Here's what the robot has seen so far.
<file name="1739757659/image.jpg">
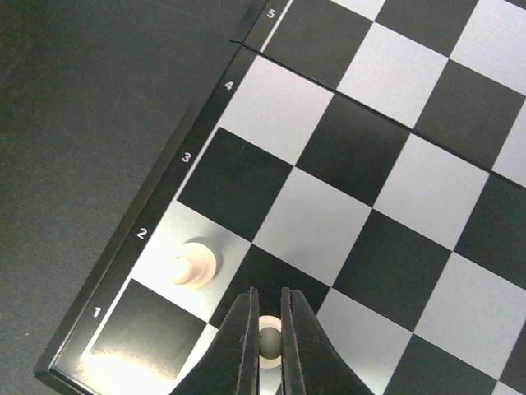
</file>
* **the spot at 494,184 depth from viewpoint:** 0.114 meters
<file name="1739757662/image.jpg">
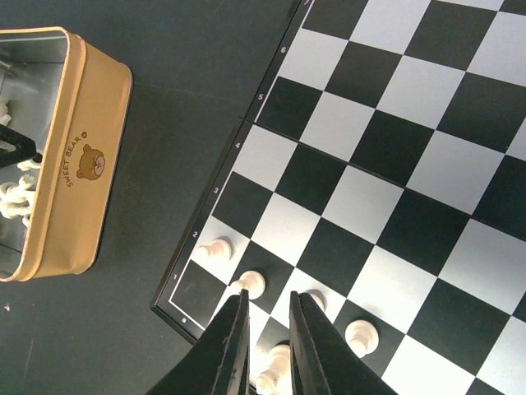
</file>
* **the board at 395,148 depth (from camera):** 0.165 meters
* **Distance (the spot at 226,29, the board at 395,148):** 0.152 meters
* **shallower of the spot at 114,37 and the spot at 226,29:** the spot at 226,29
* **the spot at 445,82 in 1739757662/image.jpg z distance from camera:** 0.159 meters
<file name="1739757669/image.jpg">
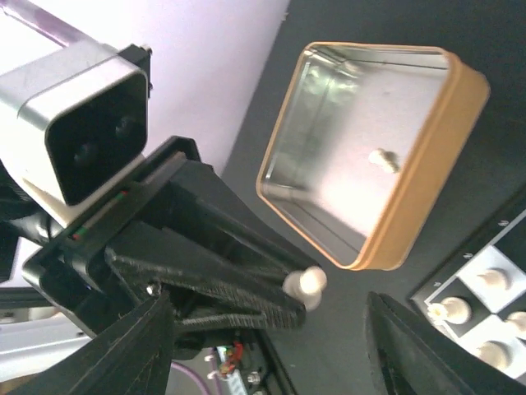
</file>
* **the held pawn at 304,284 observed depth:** 0.123 meters
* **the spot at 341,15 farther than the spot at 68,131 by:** 0.301 meters
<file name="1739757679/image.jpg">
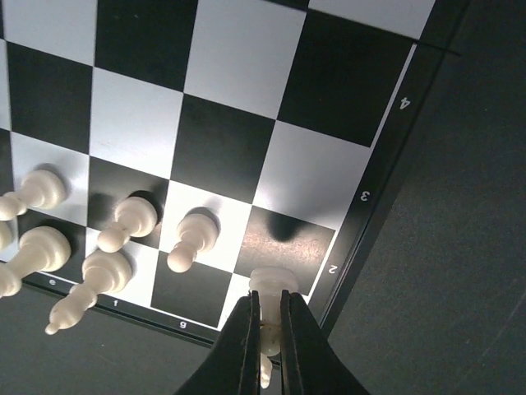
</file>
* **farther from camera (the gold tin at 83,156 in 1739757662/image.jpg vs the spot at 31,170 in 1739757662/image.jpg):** the spot at 31,170 in 1739757662/image.jpg
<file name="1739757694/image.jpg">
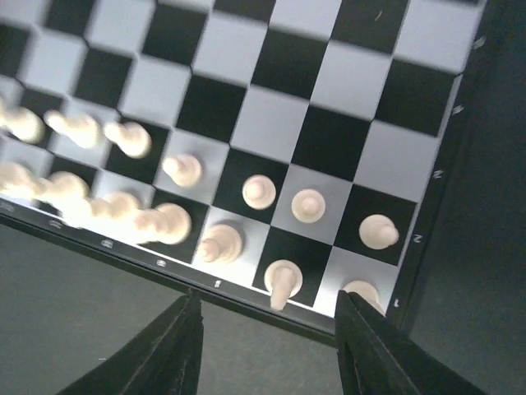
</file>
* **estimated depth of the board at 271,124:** 0.159 meters
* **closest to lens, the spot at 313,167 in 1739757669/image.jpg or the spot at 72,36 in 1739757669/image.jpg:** the spot at 72,36 in 1739757669/image.jpg
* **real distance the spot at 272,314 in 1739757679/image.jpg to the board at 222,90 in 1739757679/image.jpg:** 0.069 meters
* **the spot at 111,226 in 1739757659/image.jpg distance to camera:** 0.131 meters
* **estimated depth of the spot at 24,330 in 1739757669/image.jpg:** 0.363 meters
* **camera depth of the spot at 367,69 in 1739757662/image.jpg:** 0.175 meters
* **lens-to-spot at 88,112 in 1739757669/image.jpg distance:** 0.098 meters
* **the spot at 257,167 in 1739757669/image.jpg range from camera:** 0.515 meters
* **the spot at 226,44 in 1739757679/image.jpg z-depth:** 0.097 meters
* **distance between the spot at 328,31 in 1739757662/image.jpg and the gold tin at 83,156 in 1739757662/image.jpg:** 0.190 meters
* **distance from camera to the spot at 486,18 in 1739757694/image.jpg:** 0.149 meters
